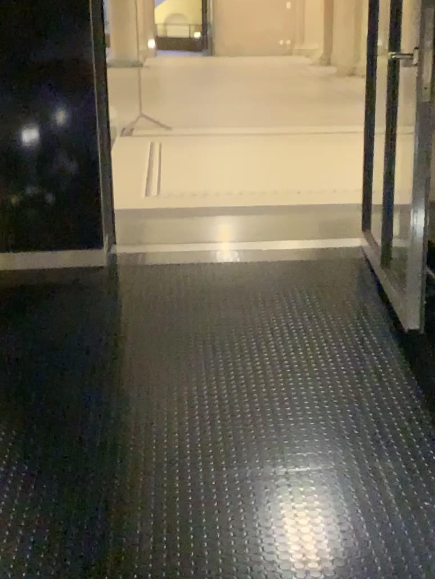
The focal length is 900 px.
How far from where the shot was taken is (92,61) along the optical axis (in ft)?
13.6

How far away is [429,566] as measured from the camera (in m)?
2.28

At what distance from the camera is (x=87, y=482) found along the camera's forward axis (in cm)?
267

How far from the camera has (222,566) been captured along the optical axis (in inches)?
90.8

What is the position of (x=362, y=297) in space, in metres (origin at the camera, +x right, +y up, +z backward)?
(0.63, -0.04, -3.93)

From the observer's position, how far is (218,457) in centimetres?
278

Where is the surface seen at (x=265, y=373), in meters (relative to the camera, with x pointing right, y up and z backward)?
(0.17, -0.30, -3.29)

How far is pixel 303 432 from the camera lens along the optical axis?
9.56ft

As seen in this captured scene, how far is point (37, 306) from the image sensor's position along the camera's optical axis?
3.99 m

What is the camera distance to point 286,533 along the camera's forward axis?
2428 millimetres

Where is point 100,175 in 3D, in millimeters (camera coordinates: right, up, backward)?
(-555, 544, -4301)

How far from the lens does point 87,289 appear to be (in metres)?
4.12
